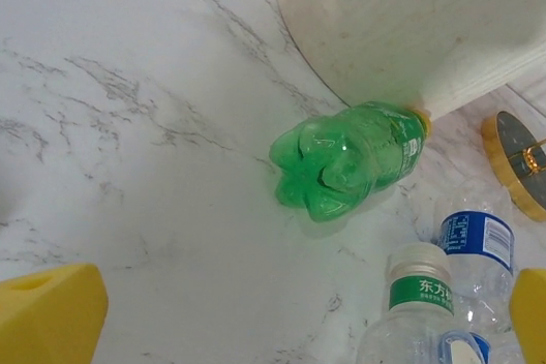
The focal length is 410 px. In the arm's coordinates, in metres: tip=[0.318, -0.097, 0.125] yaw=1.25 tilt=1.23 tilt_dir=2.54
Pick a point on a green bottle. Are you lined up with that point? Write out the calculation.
Green bottle: at (351, 158)
Spot straight below the gripper: (138, 352)
Offset right in the image ≈ 0.075 m
Offset up in the image ≈ 0.103 m
Image right, in the arm's axes = (cos(yaw), sin(yaw)) = (cos(1.25), sin(1.25)) = (0.315, 0.949)
Image up, in the arm's axes = (-sin(yaw), cos(yaw)) = (-0.949, 0.315)
Move = offset right × image right + offset up × image up = 0.075 × (0.315, 0.949) + 0.103 × (-0.949, 0.315) = (-0.074, 0.104) m
Target = tip + move = (0.318, -0.097) + (-0.074, 0.104) = (0.244, 0.007) m
Length of the move = √((-0.074)² + 0.104²) = 0.128 m
Lined up (within 0.02 m)? 0.128 ≥ 0.02, so no
